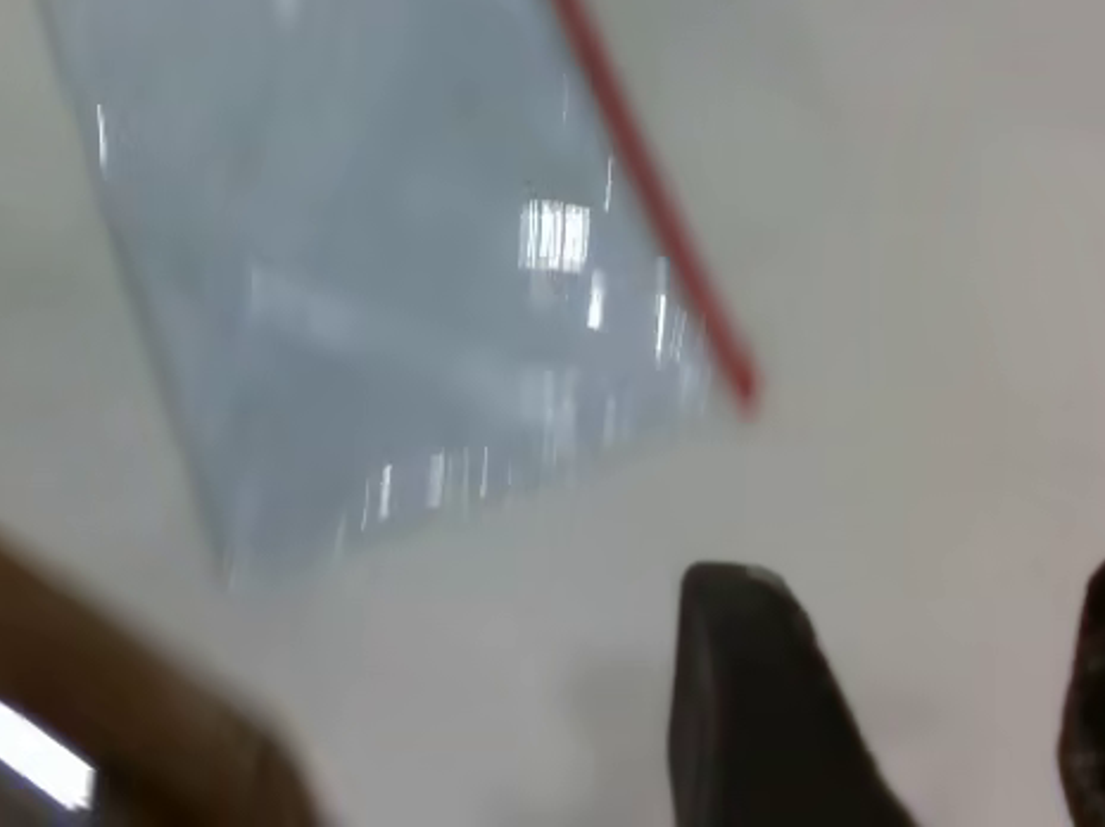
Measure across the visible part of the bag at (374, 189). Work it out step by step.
True size ≈ 23.1 cm
Edge pixels: (134, 299), (616, 79)
Size in the image = √((616 - 134)² + (299 - 79)²) = 530 px
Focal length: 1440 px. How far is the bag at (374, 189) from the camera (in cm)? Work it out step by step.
Depth = focal length × true size / size in the image = 1440 × 23.1 / 530 = 62.8 cm
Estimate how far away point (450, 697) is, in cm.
57.5
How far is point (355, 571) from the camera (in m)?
0.59
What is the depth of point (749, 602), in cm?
11.4
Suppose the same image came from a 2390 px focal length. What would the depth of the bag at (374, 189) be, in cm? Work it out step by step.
Depth = focal length × true size / size in the image = 2390 × 23.1 / 530 = 104.2 cm
